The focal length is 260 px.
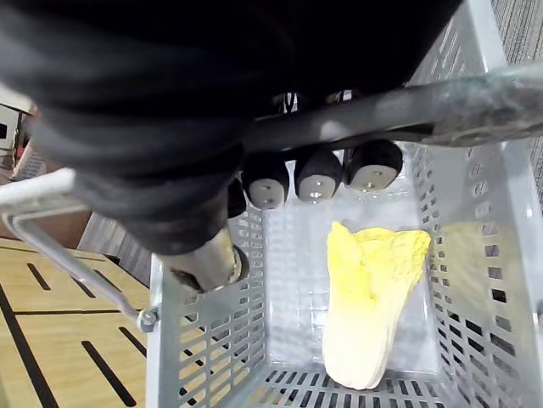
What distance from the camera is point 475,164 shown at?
136mm

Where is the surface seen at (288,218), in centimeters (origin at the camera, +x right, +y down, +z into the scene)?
(3.3, 0.6, 34.8)

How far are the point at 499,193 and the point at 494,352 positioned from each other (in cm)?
9.3

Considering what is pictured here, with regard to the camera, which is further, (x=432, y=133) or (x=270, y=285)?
(x=270, y=285)

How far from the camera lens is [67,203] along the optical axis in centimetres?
8.4

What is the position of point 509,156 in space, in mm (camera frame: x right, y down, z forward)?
(108, -25, 111)

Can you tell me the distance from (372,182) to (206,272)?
6.4 centimetres

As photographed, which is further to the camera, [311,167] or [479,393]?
[479,393]

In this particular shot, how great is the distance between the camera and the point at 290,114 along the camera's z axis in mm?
71

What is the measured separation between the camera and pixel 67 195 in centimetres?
8.2

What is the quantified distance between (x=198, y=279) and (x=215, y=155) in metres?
0.05

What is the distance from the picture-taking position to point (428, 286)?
27.0 cm

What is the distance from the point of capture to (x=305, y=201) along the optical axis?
96mm

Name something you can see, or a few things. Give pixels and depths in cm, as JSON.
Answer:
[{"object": "basket", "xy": [204, 340], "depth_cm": 22.6}]

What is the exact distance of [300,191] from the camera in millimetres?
91

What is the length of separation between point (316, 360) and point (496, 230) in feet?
0.85

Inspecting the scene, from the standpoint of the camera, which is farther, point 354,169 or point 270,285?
point 270,285

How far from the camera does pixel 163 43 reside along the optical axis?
0.134ft
